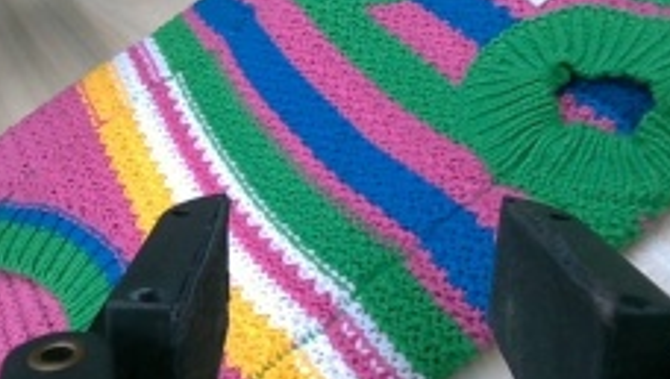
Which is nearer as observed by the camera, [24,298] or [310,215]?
[310,215]

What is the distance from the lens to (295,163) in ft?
0.589

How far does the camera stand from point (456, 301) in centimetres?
14.6

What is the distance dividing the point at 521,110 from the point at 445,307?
0.055 meters

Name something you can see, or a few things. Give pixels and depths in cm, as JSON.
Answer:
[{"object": "sweater", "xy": [324, 171], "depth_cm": 17.5}]

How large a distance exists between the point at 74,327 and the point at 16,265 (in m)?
0.033

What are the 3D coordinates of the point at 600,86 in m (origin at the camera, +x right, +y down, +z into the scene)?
(0.069, -0.027, 0.170)

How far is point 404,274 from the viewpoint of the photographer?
152 millimetres

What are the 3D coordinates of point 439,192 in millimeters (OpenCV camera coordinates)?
(26, 1, 161)

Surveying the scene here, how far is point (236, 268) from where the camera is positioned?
168 mm

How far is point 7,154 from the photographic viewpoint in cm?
21.6

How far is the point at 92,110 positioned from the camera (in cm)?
21.7

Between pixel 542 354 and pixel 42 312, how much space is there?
15.2 cm

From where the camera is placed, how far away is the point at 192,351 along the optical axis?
75 mm

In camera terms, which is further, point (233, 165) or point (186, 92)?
point (186, 92)

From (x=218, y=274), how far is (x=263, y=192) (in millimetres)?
88

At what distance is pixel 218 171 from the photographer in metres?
0.189

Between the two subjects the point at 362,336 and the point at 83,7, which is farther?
the point at 83,7
